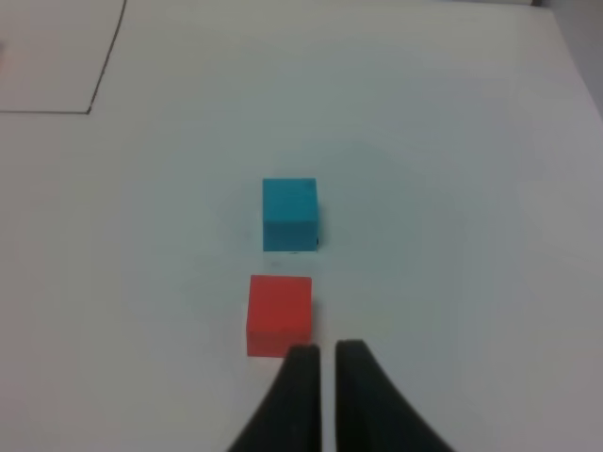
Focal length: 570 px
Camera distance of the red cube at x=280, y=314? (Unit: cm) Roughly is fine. Roughly 36 cm from the viewpoint.
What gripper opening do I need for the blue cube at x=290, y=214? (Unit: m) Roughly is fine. roughly 0.04 m
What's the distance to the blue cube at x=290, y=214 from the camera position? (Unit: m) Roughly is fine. About 0.41 m from the camera.
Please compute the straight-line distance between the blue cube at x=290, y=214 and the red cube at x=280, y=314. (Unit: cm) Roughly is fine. Roughly 8 cm in a straight line.
